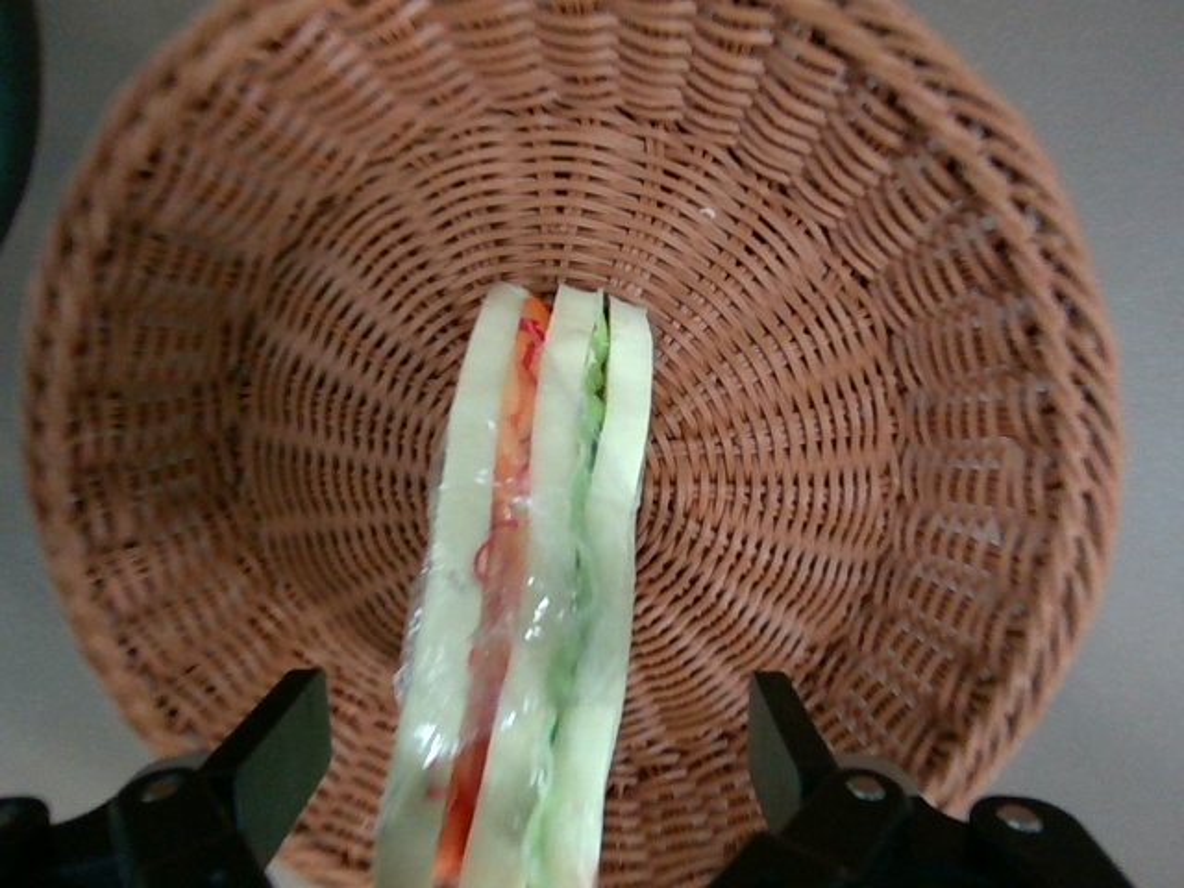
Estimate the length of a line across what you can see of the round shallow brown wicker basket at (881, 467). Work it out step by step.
Actual size ≈ 28.9 cm
Edge pixels: (26, 443), (1118, 443)
Size in pixels = 1118 - 26 = 1092 px
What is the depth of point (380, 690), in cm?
25.7
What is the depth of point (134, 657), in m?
0.221
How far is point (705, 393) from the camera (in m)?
0.221
